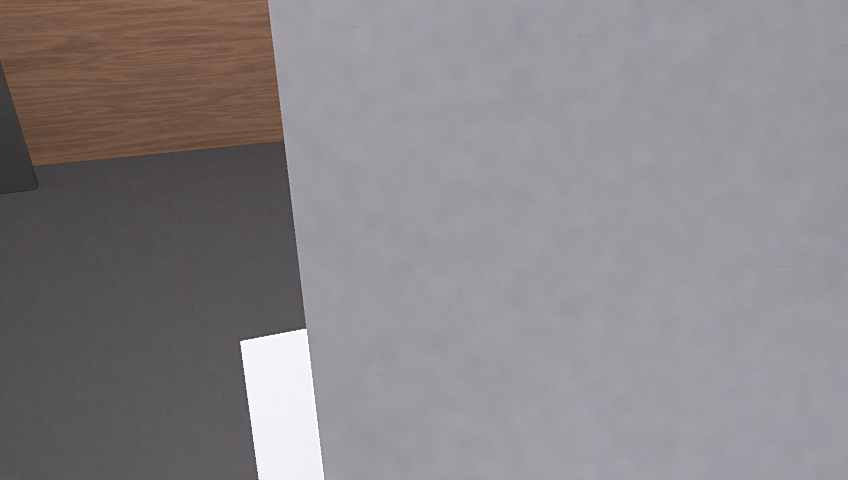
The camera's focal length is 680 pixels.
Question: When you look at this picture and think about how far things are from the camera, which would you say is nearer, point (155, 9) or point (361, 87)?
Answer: point (361, 87)

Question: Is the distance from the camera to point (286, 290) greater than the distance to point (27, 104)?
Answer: no

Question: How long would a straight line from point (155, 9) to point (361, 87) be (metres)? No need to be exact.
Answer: 3.4

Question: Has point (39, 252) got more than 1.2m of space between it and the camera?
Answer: yes

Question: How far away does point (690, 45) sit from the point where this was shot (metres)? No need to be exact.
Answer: 0.2

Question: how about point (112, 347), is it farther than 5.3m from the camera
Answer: no

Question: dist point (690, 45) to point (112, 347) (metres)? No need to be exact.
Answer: 2.2

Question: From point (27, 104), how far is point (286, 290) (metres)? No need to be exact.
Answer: 1.9

